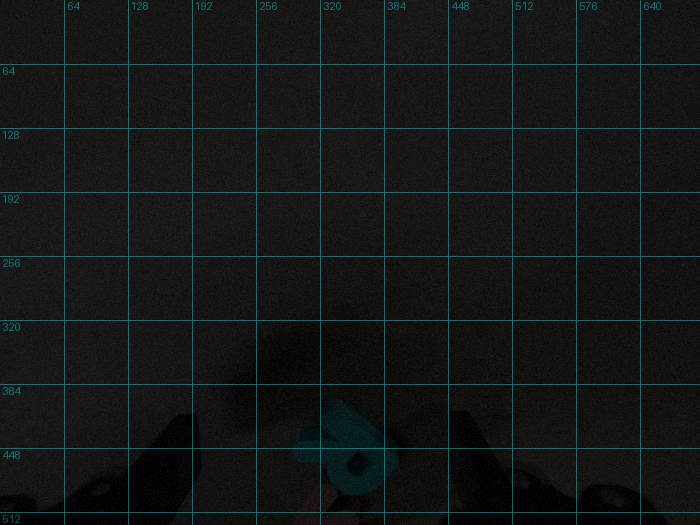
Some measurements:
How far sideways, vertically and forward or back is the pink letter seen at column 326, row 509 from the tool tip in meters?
0.001 m right / 0.033 m down / 0.008 m back

